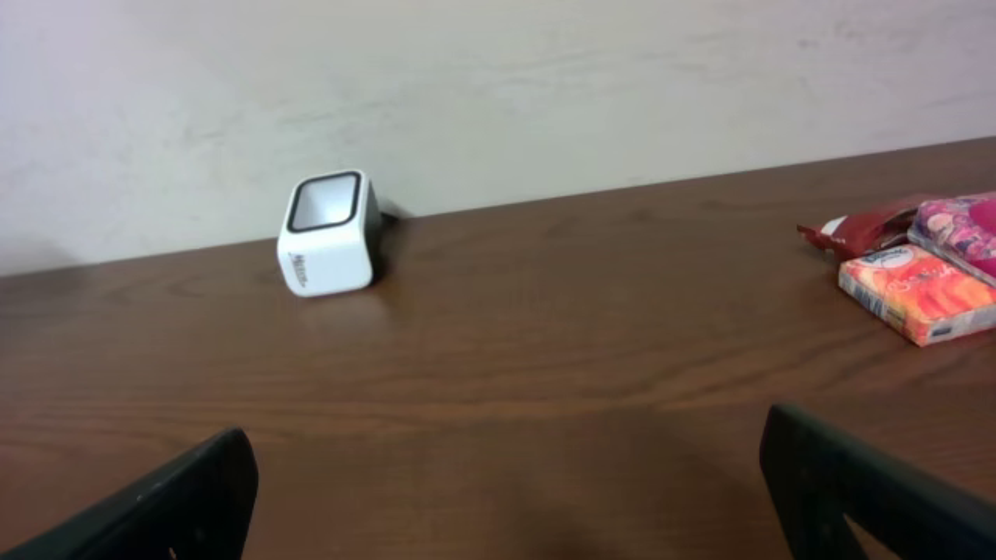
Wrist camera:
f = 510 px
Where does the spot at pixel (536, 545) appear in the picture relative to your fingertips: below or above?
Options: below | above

below

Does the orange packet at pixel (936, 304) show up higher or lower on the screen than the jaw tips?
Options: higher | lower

higher

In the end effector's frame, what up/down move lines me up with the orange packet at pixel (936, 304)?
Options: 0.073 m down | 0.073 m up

0.073 m down

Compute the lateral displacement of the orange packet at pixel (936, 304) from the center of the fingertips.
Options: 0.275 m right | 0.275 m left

0.275 m right

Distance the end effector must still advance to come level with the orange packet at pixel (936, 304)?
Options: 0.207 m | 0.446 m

0.207 m

